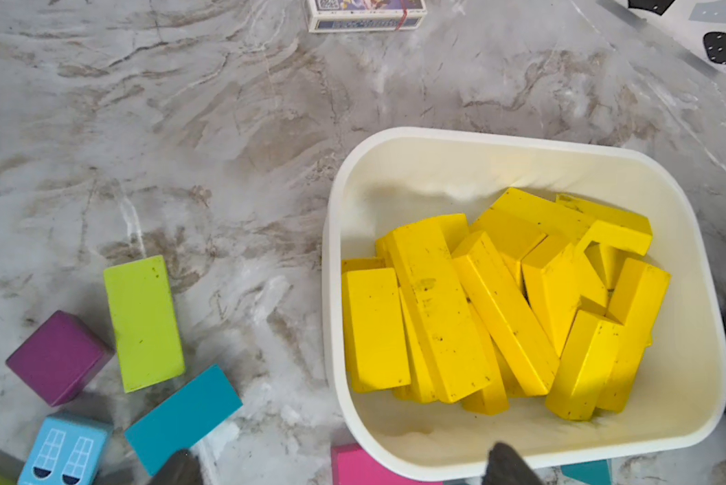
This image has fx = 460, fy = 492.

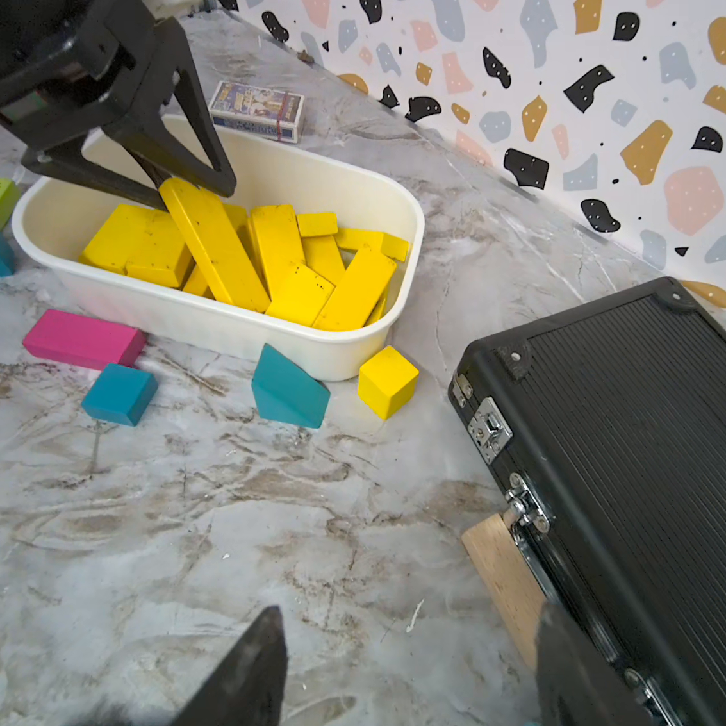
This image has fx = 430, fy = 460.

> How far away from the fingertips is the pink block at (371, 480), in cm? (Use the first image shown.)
17.4cm
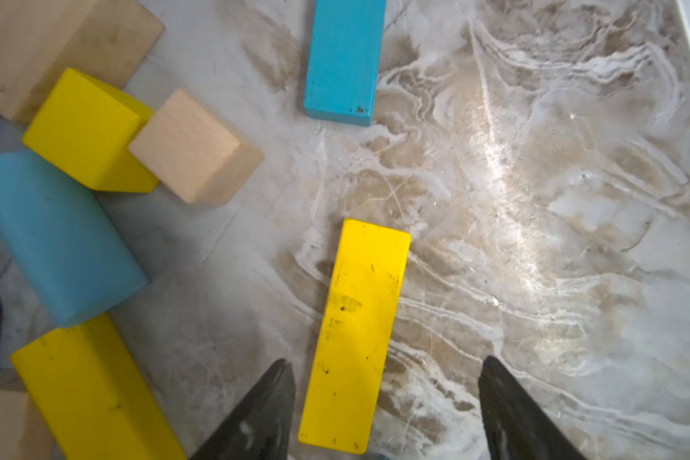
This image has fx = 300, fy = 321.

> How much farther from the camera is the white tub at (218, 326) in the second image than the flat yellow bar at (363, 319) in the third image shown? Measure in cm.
13.9cm
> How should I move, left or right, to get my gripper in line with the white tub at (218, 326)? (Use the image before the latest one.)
Left
